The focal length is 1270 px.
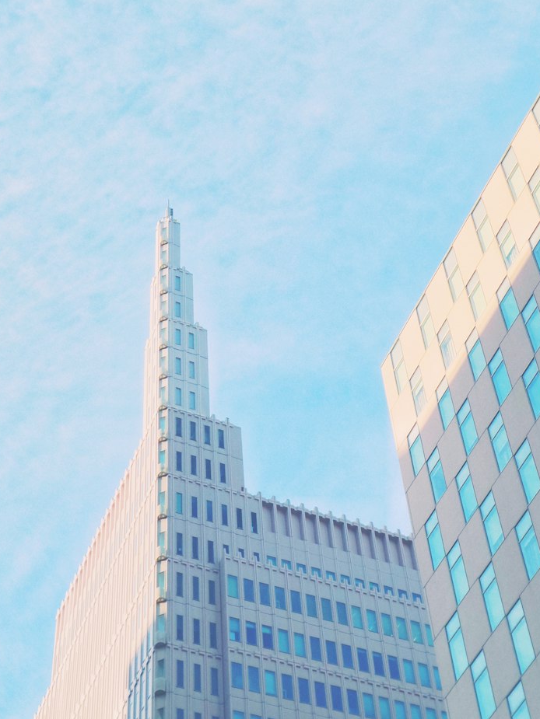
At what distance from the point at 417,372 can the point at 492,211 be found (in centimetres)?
936

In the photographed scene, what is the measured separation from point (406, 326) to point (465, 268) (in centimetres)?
631

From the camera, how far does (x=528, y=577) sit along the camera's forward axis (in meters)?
51.0

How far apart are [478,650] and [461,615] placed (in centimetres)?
236

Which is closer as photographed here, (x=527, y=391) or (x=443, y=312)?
(x=527, y=391)

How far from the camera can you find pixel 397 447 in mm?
65788

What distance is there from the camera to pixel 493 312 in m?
58.7

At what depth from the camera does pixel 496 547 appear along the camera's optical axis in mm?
53939

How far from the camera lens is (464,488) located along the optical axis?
5776 cm

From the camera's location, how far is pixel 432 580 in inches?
2315

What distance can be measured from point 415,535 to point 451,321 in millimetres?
10671

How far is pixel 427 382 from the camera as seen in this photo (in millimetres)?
63828

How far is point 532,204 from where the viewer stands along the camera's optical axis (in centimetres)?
5743

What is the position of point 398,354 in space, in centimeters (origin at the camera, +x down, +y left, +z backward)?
(-25, -692, -6798)

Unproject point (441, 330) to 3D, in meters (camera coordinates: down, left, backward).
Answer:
(-1.45, -8.65, -63.69)

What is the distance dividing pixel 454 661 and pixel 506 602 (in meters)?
4.89

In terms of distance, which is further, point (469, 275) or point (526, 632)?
point (469, 275)

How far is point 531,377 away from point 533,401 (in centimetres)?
111

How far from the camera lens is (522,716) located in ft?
161

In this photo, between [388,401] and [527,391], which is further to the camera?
[388,401]

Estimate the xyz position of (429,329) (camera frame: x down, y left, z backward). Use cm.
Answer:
(-156, -823, -6504)
